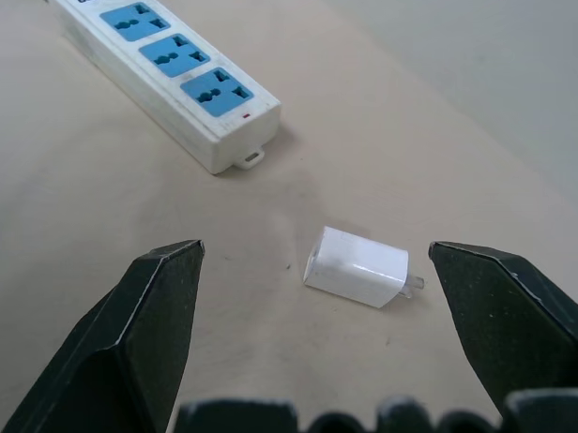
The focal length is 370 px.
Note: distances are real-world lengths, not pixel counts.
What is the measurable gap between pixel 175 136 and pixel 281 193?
7.8cm

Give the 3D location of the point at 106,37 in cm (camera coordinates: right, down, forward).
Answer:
(-11.7, -11.6, 23.5)

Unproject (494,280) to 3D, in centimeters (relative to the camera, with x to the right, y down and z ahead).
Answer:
(4.2, 1.3, 7.5)

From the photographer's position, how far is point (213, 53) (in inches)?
9.82

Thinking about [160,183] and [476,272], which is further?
[160,183]

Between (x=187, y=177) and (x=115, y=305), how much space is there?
6.87 inches

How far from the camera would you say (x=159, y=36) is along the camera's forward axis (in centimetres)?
24.6

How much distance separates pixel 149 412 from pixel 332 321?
149 millimetres

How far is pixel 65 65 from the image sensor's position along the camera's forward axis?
256 millimetres

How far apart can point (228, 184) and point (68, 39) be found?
0.557 ft

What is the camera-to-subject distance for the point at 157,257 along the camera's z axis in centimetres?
7.8

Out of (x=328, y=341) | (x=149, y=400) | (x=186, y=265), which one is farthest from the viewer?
(x=328, y=341)

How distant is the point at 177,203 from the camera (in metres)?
0.22

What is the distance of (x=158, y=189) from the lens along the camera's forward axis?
22.1 centimetres

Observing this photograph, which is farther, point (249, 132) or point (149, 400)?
point (249, 132)

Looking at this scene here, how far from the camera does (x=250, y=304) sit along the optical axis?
7.78 inches

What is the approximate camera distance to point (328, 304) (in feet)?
0.69

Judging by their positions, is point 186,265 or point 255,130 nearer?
point 186,265

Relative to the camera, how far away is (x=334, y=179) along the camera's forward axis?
26.2 centimetres

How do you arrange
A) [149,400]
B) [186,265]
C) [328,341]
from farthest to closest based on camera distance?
[328,341] → [186,265] → [149,400]

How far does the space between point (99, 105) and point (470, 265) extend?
24.7cm

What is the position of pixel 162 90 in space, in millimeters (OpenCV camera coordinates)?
(-77, -77, 225)
